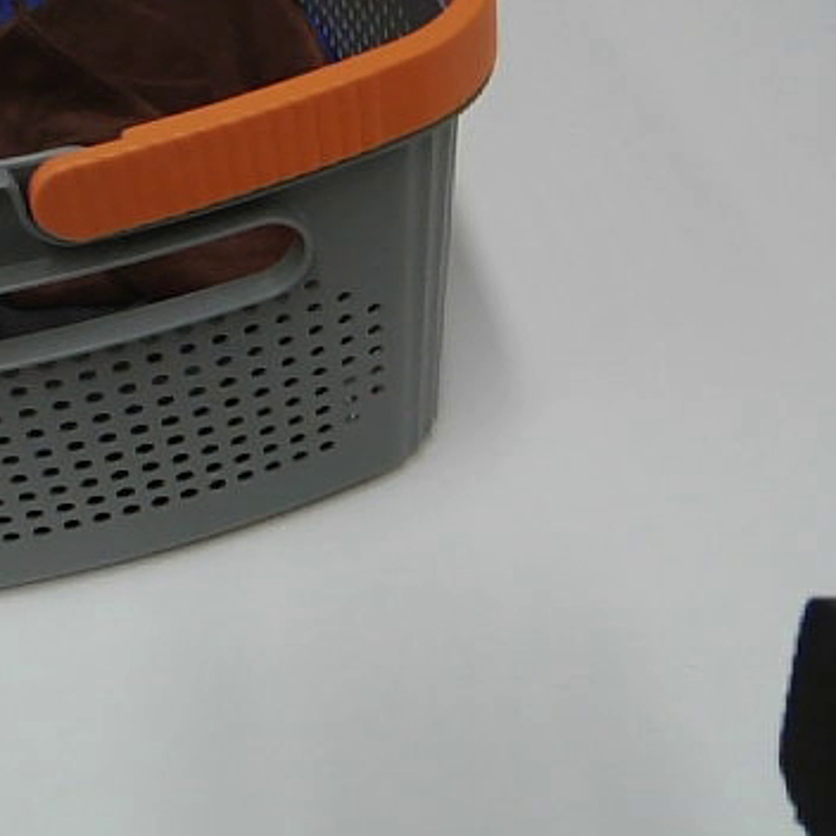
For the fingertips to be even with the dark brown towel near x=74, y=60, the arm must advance 16.3 in.
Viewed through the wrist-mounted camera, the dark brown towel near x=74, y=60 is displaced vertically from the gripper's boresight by 1.0 in up.
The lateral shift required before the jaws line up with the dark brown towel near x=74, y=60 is 3.8 in to the left.
